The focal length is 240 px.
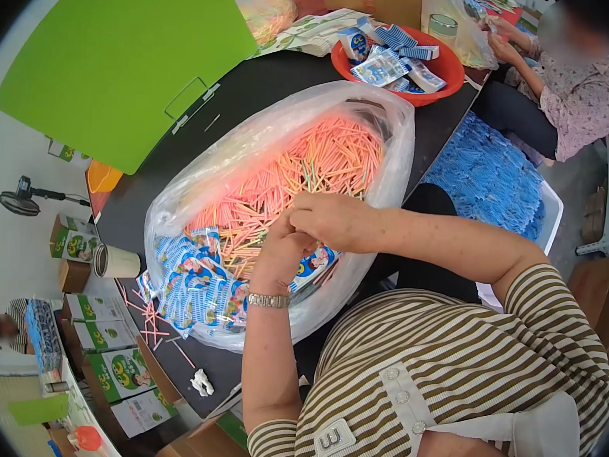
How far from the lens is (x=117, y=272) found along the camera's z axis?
0.452m

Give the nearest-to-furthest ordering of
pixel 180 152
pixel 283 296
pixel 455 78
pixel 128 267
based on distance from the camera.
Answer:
pixel 283 296
pixel 455 78
pixel 128 267
pixel 180 152

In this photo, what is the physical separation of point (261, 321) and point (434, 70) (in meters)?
0.618

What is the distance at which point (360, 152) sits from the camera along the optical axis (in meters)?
0.432

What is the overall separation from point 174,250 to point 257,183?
0.763 feet

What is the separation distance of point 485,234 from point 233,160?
1.286 feet

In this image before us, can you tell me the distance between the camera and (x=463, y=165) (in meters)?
0.538

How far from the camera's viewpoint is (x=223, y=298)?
0.398 m

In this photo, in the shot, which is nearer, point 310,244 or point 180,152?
point 310,244

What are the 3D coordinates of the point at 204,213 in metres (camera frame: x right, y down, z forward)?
(-0.217, -0.034, 0.479)

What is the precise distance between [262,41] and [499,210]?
0.898 meters

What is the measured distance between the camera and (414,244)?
0.249 metres

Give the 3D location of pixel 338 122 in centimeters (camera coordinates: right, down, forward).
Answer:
(7.0, -21.7, 44.8)

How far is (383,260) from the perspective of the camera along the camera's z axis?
0.675 metres

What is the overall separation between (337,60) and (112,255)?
27.05 inches

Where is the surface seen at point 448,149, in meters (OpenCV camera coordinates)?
(0.407, -0.227, 0.554)

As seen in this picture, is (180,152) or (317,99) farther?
(180,152)

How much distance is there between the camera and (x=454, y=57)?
0.339m

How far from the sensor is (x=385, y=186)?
311mm

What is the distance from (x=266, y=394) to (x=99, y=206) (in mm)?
919

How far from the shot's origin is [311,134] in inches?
17.82

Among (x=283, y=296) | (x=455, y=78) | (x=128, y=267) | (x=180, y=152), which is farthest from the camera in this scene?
(x=180, y=152)
